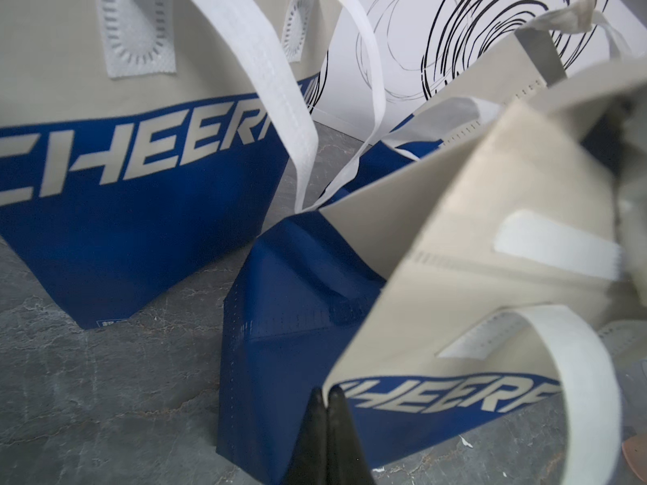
depth reading for the spot at (242, 177): 193 mm
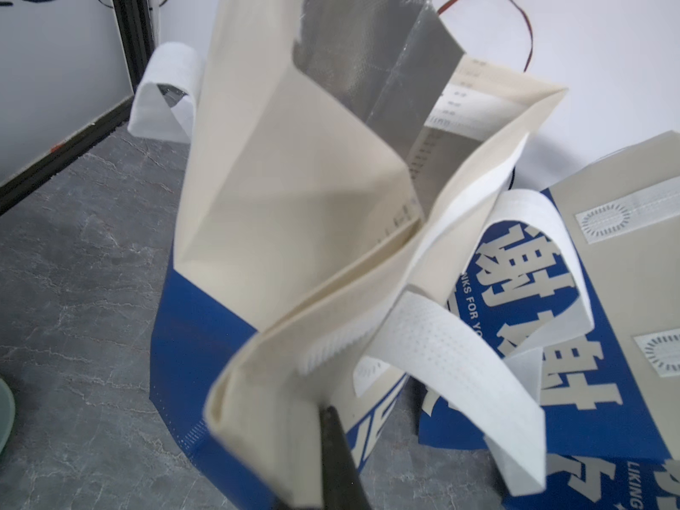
depth reading for the spot at (637, 377): 193 mm
